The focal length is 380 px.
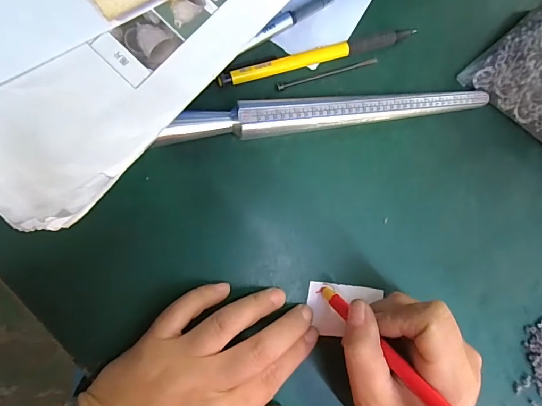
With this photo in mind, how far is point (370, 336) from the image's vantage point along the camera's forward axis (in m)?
0.211

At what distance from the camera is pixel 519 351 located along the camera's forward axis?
0.940 ft

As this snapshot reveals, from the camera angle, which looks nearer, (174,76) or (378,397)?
(174,76)

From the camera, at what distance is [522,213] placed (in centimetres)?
29.1

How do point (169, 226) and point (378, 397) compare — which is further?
point (169, 226)

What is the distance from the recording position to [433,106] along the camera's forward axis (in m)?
0.266

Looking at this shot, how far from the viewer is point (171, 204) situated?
9.77 inches

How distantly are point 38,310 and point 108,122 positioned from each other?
0.143 metres

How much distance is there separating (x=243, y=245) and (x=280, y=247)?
0.025 meters

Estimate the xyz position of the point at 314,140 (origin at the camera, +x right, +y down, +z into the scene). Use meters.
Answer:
(0.029, -0.042, 0.256)

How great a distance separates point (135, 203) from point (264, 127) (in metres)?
0.093

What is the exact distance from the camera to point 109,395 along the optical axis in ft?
0.680

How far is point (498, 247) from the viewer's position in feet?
0.948

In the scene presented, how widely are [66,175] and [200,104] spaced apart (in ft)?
0.373

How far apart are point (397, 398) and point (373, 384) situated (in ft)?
0.049

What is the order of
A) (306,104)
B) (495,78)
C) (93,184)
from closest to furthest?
(93,184)
(306,104)
(495,78)

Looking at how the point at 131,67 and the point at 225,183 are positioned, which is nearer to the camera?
the point at 131,67

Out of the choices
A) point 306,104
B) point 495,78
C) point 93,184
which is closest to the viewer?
point 93,184

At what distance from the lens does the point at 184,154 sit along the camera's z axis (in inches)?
9.68

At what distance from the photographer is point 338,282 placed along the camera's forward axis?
0.259 meters

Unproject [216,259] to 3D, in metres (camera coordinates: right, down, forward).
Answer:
(-0.037, 0.038, 0.259)

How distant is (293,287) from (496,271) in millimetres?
159

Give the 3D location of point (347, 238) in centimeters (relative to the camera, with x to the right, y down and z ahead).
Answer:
(5.3, 2.5, 26.3)
